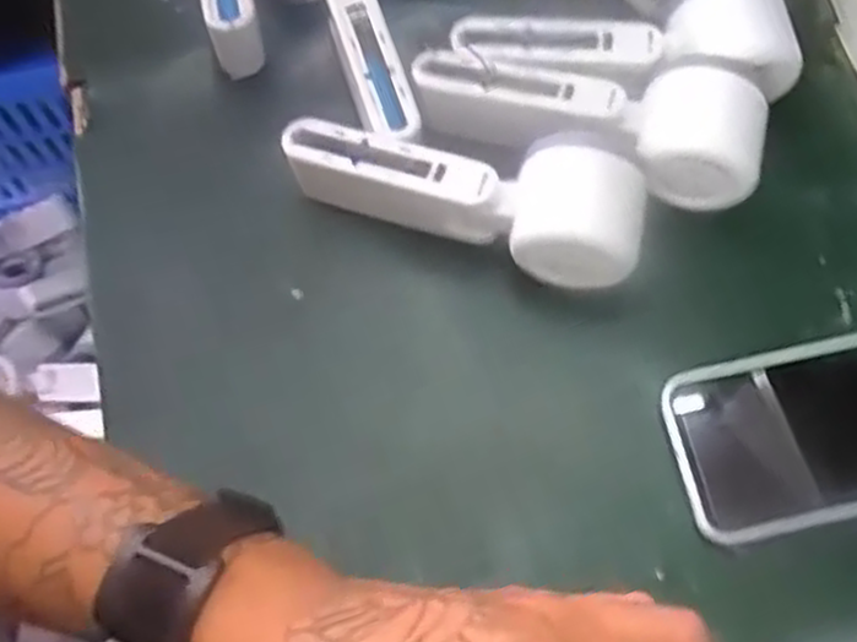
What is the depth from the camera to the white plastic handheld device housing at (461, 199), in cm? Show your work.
Edges: (289, 169), (647, 208)
Actual span parallel to the image plane ≈ 16.7 cm
Apparent span = √((647 − 289)² + (208 − 169)²) = 360 px
Focal length ≈ 930 px
Distance = focal length × actual span ÷ apparent span = 930 × 16.7 ÷ 360 = 43.1 cm
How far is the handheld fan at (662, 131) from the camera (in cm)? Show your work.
Edges: (425, 122), (766, 142)
Actual span parallel to the image plane ≈ 16.2 cm
Apparent span = √((766 − 425)² + (142 − 122)²) = 342 px
Distance = focal length × actual span ÷ apparent span = 930 × 16.2 ÷ 342 = 44.1 cm
